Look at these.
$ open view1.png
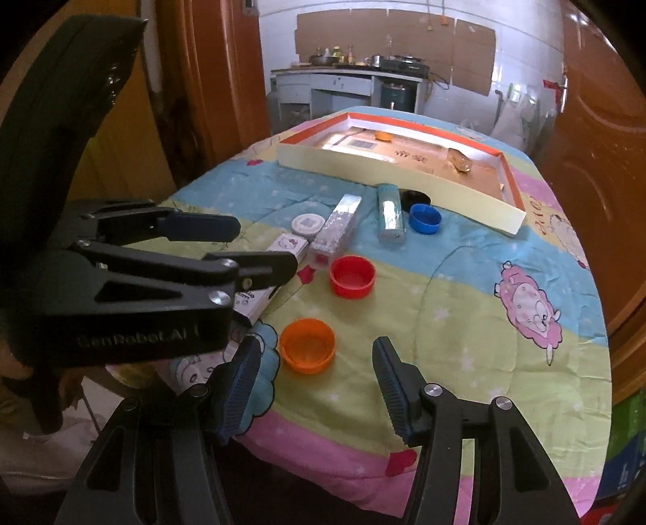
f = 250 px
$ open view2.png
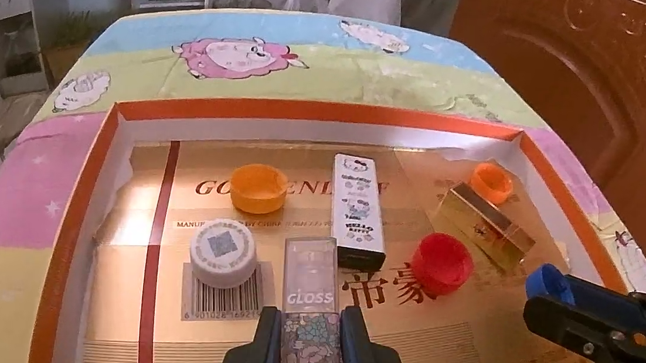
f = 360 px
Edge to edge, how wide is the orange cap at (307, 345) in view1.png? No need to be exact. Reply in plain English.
To grasp the orange cap at (307, 345) in view1.png, the gripper must open about 31 millimeters.

